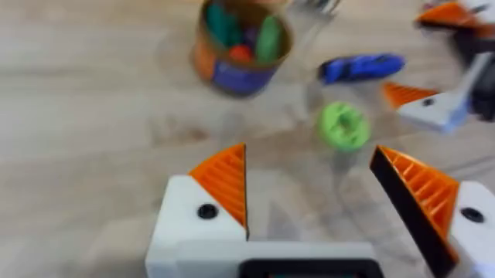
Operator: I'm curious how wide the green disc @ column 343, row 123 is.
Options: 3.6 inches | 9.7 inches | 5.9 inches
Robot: 3.6 inches
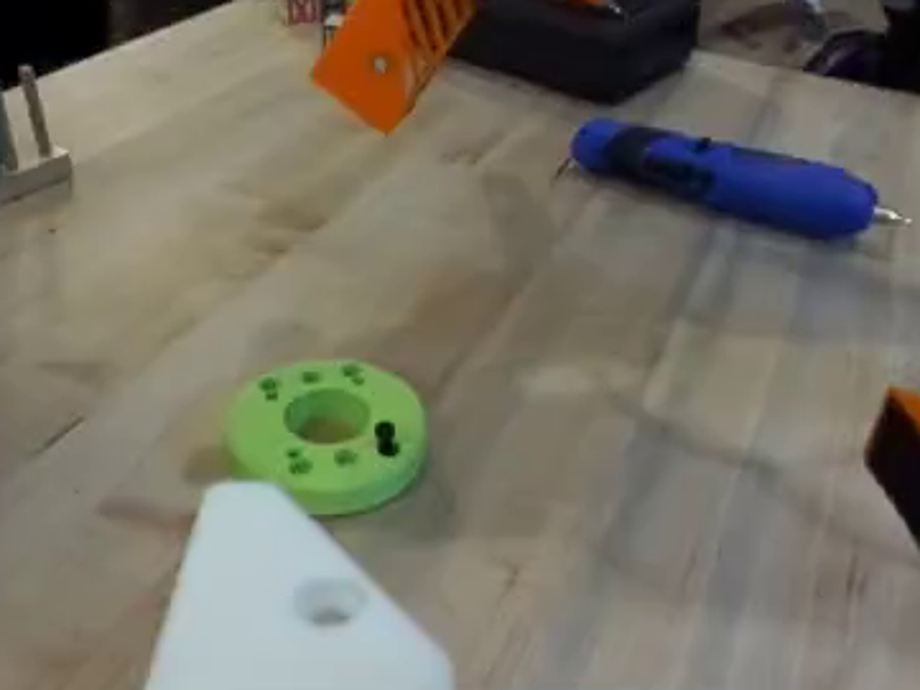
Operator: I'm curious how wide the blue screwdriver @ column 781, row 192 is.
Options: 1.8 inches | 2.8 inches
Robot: 1.8 inches
